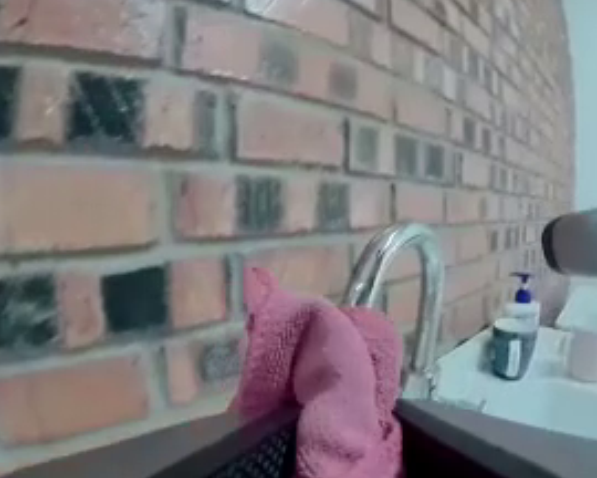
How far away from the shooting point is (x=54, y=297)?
18.3 centimetres

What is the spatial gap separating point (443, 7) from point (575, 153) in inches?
44.87

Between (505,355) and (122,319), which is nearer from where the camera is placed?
(122,319)

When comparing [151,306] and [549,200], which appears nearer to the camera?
[151,306]

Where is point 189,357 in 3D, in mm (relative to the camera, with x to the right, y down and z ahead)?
(-83, 88, 240)

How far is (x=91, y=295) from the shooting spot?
0.645 feet

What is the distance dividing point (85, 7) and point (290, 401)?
25.0 cm

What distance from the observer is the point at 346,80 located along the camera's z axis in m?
0.310

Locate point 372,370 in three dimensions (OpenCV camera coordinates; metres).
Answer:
(0.021, 0.039, 0.093)

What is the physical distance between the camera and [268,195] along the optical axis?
0.889 ft

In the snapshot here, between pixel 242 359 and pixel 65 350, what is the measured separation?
0.132 m

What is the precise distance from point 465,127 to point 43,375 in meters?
0.575

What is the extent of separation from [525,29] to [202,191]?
3.007 feet

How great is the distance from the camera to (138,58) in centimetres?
19.9

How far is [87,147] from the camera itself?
188mm

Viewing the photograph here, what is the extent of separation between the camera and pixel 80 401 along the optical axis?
192mm

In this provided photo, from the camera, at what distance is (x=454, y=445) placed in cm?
7.1

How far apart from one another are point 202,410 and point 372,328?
210 mm

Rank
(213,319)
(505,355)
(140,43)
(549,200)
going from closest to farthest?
(140,43)
(213,319)
(505,355)
(549,200)

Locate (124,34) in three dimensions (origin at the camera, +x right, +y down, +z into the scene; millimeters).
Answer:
(-116, -134, 191)

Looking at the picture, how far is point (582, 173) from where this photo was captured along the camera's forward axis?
3.518 feet

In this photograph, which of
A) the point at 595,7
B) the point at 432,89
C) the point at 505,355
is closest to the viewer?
the point at 432,89
